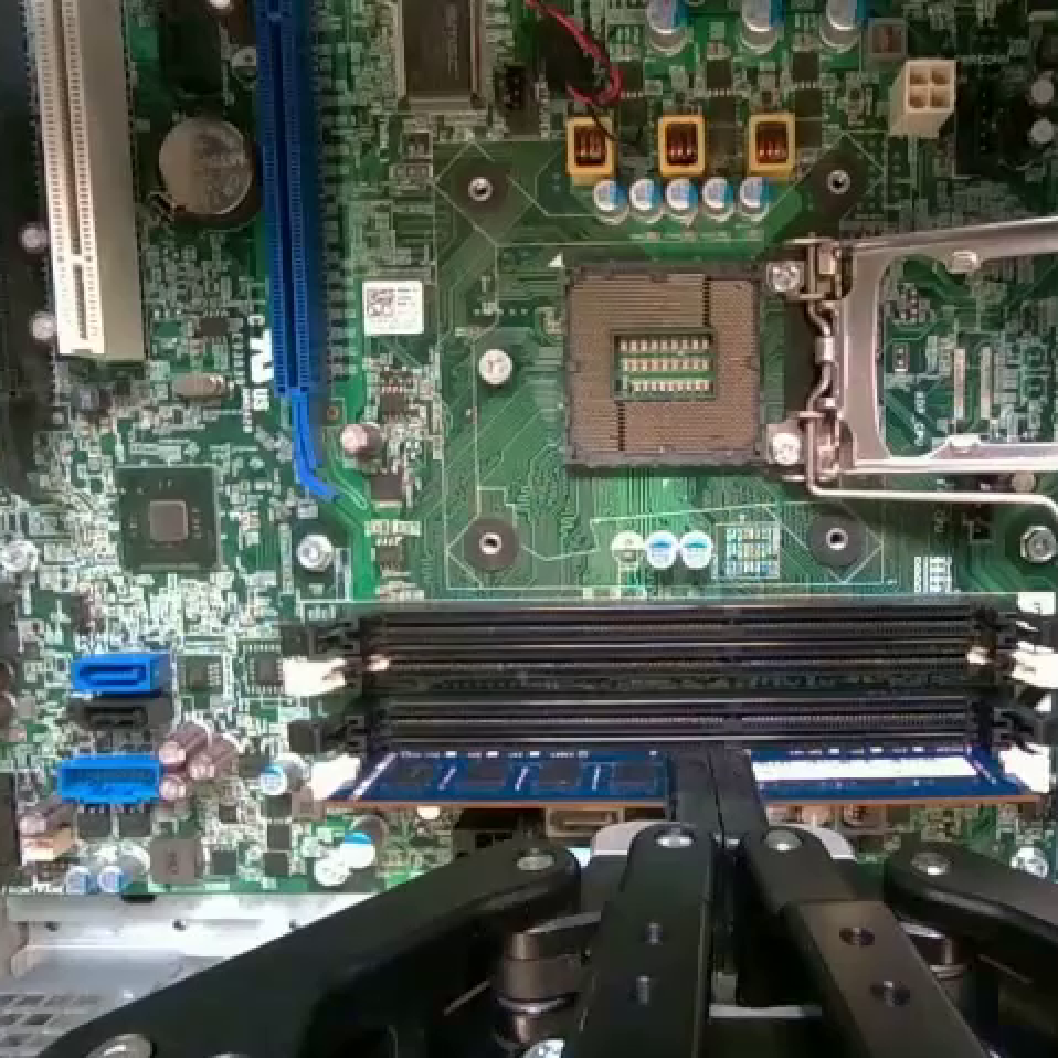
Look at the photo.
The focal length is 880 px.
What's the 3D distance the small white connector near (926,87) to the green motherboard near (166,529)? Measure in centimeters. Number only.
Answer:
18.3
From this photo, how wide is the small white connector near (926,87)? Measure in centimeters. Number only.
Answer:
1.2
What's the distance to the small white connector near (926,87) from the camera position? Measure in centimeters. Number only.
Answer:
16.7
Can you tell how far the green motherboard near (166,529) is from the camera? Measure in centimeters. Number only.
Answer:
19.2
